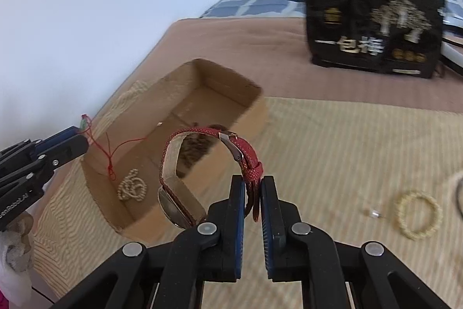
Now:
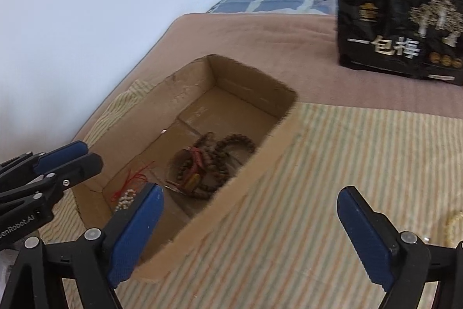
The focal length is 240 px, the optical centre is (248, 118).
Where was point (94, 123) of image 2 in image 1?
[100, 119]
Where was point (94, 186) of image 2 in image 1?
[101, 170]
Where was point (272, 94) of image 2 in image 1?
[245, 90]
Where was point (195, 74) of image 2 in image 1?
[184, 75]
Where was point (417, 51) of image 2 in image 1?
[381, 49]
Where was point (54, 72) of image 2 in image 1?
[64, 75]
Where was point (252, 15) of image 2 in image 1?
[238, 19]
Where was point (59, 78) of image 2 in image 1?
[69, 80]
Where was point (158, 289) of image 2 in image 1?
hidden
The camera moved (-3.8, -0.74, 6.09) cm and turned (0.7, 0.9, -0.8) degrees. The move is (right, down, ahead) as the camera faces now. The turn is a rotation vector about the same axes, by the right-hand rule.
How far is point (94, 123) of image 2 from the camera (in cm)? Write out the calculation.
In image 1: (100, 119)
Lens distortion: too large to triangulate
Depth by eye ≈ 39.7 cm
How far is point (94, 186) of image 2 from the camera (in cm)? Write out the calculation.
In image 1: (101, 170)
Lens distortion: too large to triangulate
Depth by eye ≈ 27.0 cm
